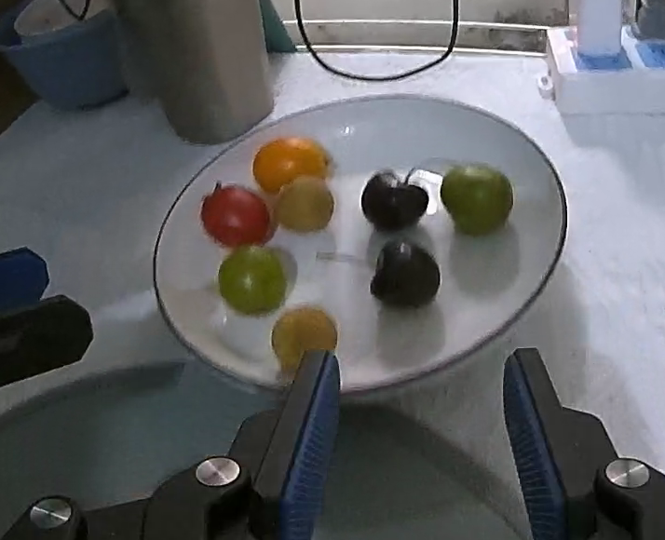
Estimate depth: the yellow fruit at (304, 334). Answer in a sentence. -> It's 0.205 meters away.
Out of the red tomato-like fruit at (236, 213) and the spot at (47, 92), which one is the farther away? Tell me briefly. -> Farther: the spot at (47, 92)
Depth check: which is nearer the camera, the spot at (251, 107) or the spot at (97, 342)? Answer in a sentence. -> The spot at (97, 342) is in front.
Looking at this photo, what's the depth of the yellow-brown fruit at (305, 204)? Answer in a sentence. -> The depth is 0.255 meters.
